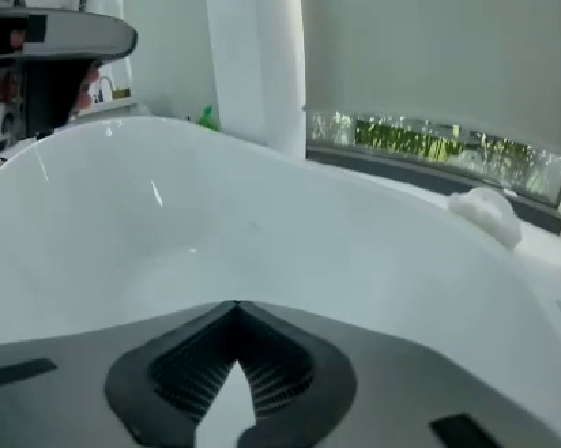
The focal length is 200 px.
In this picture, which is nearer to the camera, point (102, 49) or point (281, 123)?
point (102, 49)

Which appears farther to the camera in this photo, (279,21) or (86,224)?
(86,224)

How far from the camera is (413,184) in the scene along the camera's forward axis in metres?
0.523

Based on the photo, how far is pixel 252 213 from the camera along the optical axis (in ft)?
1.697

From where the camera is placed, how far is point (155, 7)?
2.156 feet

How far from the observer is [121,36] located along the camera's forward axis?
0.078m

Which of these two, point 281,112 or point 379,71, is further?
point 281,112

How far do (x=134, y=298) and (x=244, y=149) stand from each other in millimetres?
573

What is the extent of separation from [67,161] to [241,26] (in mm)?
719

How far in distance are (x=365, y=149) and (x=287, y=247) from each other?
1.414 feet

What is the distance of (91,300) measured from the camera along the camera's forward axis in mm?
475

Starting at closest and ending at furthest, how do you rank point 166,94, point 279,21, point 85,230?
point 279,21
point 85,230
point 166,94

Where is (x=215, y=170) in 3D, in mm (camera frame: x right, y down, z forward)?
(-183, -150, 552)

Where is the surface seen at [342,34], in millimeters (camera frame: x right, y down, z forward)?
(184, -472, 401)

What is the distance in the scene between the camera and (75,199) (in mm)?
487

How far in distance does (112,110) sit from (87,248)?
873 millimetres

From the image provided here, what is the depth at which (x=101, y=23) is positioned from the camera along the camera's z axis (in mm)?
62

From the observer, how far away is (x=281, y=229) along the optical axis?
19.05 inches

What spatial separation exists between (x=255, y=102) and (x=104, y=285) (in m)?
0.738

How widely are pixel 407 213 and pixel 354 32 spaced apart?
455 mm

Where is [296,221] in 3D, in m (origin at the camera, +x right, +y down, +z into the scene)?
(0.034, -0.005, 0.448)

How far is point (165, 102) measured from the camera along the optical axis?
40.35 inches

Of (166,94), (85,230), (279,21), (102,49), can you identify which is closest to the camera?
(102,49)
